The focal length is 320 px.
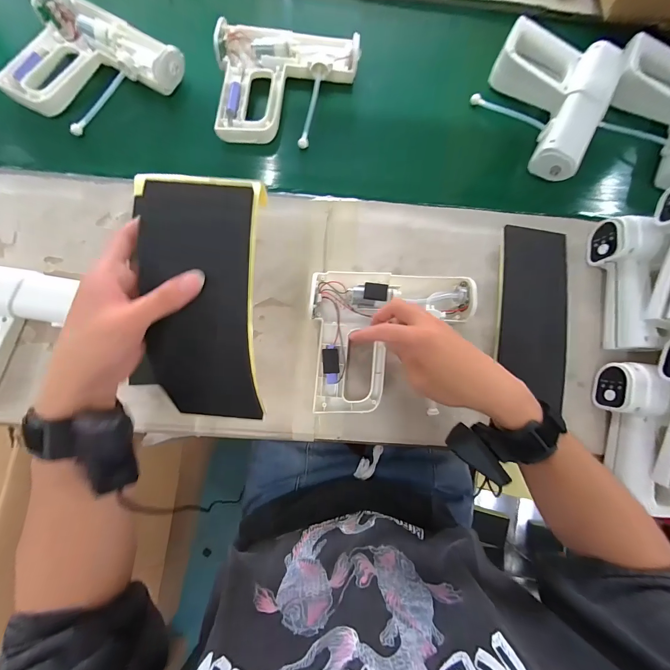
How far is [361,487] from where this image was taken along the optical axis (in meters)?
0.52

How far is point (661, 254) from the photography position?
41.4cm

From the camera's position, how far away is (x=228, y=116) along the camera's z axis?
485 millimetres

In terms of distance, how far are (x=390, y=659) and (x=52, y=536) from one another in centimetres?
27.9

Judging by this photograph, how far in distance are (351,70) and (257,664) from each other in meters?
0.72

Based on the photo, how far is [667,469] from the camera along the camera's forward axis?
14.71 inches

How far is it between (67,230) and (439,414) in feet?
1.85

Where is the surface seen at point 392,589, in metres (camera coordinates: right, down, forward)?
(0.056, 0.248, 0.310)

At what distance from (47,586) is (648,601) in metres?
0.48

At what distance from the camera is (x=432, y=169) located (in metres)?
0.62

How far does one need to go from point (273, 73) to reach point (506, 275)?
0.46 meters

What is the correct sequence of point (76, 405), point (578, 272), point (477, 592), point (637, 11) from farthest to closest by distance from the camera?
point (637, 11) > point (578, 272) > point (477, 592) > point (76, 405)

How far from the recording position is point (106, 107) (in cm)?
49.8

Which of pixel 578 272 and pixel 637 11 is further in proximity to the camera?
pixel 637 11

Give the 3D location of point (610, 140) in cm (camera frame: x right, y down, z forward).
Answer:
(50.0, -35.2, 59.5)

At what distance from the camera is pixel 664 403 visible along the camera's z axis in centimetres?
39.0

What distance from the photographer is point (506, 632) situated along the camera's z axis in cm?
23.8

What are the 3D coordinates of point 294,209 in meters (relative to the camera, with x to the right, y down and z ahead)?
(-0.058, -0.176, 0.459)

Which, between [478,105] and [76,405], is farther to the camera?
[478,105]

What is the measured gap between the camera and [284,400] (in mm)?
427

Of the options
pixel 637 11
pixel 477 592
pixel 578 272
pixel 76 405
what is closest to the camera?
pixel 76 405

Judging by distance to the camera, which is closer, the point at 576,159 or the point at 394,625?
the point at 394,625

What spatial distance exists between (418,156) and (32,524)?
2.378 ft
